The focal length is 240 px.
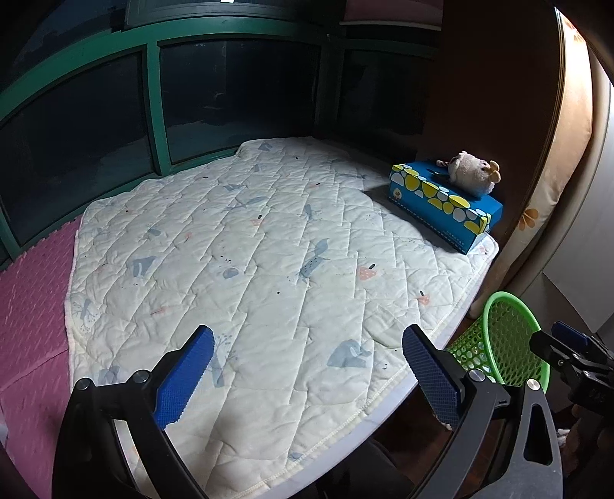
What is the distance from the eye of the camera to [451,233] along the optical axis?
38.3 cm

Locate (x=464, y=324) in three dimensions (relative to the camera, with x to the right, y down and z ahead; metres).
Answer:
(0.755, 0.302, 0.919)

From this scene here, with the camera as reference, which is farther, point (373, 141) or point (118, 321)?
point (373, 141)

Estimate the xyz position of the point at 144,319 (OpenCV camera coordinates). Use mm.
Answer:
(-213, 77, 251)

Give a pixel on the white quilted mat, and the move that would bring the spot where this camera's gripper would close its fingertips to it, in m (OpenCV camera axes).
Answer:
(249, 249), offset (-0.087, -0.052, 0.229)

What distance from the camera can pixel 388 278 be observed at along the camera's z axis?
0.33 meters

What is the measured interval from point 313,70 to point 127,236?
0.81 metres

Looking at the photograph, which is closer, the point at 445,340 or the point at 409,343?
the point at 409,343

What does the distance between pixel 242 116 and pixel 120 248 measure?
1.815 ft

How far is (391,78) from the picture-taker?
1.864 ft

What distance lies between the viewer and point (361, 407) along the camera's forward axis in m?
0.20

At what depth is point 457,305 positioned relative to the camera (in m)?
0.29

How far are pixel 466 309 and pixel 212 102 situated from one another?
0.80 meters

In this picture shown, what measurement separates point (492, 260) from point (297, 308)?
0.42 m

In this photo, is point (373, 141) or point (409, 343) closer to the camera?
point (409, 343)

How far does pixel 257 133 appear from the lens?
0.71m

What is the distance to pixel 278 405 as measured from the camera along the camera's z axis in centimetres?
19.9

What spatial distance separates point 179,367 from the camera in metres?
0.07
